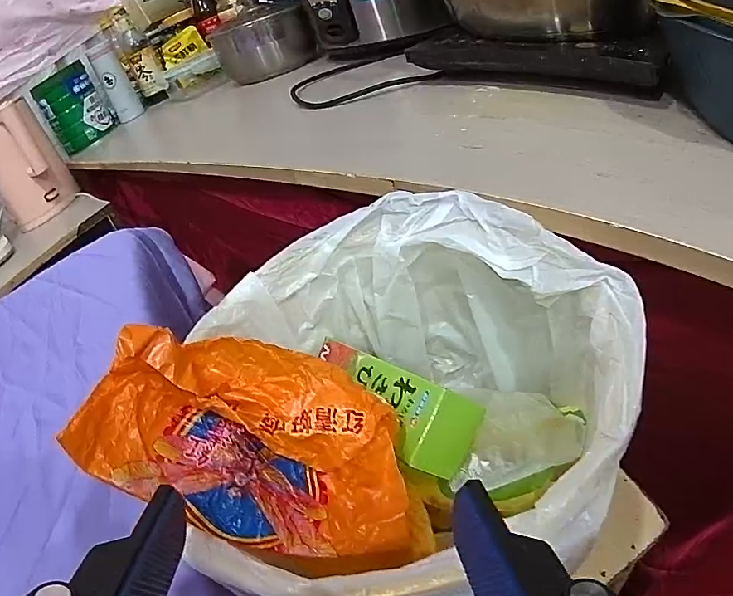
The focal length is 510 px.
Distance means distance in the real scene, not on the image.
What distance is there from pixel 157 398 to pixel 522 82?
0.457 m

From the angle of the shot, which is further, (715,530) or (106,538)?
(715,530)

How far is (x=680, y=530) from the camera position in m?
0.468

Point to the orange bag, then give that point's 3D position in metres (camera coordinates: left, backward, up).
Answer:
(267, 448), at (0.042, -0.208, -0.063)

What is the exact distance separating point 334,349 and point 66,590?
0.258 meters

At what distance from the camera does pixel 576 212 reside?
28.3 centimetres

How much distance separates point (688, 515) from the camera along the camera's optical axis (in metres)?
0.452

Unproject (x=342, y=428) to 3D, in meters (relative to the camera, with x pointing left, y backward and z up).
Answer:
(0.009, -0.206, -0.053)

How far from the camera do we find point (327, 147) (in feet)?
1.509

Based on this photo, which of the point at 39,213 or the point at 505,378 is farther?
the point at 39,213

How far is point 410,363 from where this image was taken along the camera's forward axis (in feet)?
1.249

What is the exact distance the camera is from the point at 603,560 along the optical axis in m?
0.363

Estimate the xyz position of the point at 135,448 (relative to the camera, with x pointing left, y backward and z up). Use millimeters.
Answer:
(96, -193, -61)

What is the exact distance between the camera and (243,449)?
0.209 m

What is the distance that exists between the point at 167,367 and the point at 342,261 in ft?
0.542

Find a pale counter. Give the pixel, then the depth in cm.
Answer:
(483, 141), 38.8 cm

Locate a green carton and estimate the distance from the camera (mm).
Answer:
(424,411), 229 mm

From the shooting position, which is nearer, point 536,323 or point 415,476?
point 415,476

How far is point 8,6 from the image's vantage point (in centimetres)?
77.1

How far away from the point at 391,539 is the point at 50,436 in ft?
0.865
